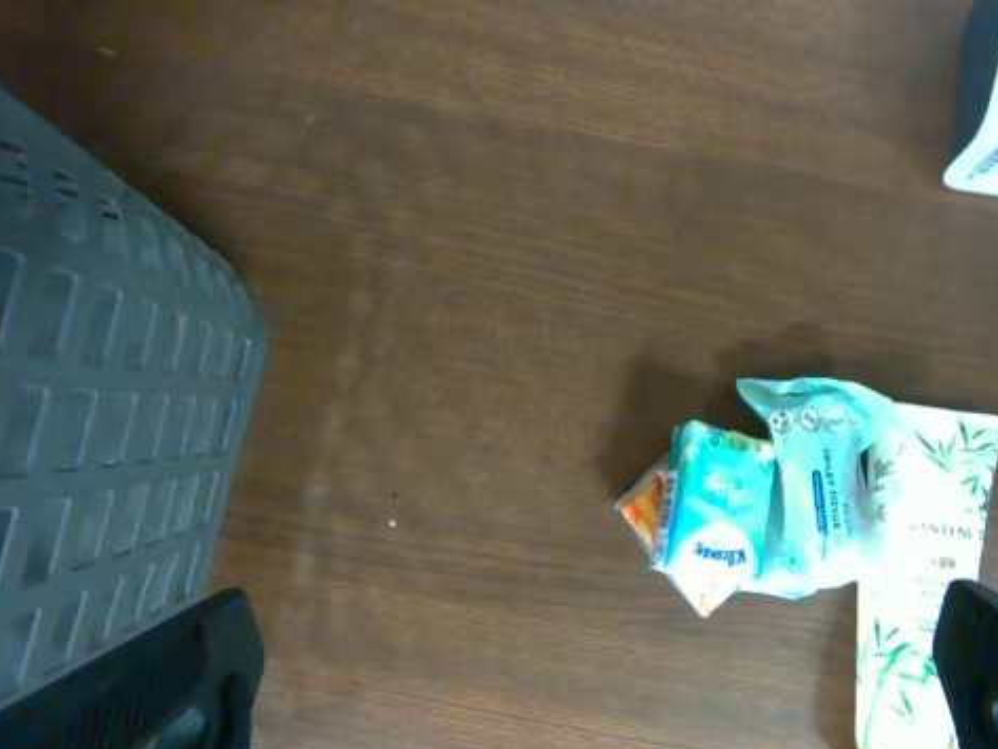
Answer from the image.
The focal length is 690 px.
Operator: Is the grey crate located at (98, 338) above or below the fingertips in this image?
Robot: above
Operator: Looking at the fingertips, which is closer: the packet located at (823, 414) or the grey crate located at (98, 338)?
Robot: grey crate
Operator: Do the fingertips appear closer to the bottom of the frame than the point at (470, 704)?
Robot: no
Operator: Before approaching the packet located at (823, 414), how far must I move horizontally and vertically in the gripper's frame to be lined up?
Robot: 4.5 inches to the right, 3.9 inches down
